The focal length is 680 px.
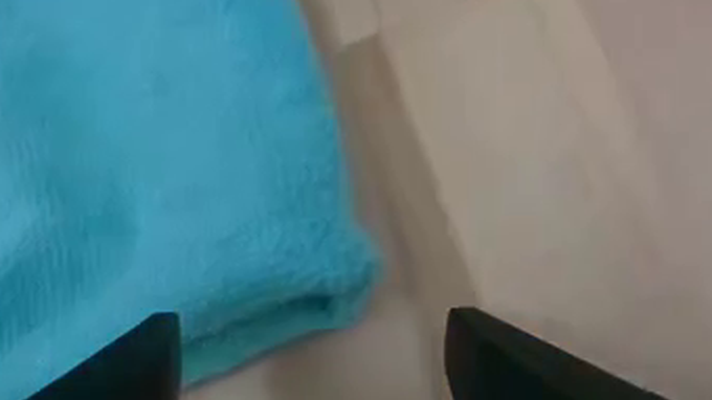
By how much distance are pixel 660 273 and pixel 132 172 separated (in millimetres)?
100

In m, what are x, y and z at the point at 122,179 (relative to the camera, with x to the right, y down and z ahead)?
(-0.050, -0.005, 0.140)

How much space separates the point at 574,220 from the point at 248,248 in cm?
5.7

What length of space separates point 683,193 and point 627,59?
0.086 feet

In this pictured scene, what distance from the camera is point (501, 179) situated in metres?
0.128

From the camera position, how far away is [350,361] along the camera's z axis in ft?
0.409

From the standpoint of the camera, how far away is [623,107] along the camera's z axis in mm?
127

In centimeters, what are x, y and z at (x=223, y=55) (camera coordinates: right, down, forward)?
(-2.8, -3.1, 14.2)

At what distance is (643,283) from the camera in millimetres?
117

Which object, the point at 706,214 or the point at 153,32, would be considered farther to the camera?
the point at 153,32

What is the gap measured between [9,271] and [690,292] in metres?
0.127

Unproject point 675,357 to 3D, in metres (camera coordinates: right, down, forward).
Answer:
(0.049, 0.025, 0.113)

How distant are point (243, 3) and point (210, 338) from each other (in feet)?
0.234

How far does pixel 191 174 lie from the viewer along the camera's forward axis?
0.135m

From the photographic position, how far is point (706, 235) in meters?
0.118

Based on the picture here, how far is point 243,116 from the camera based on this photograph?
13.7 cm

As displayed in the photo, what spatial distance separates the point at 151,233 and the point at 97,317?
0.067 ft

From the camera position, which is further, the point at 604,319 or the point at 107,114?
the point at 107,114

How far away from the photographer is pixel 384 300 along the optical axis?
0.415 ft

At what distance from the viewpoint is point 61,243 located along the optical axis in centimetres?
13.6
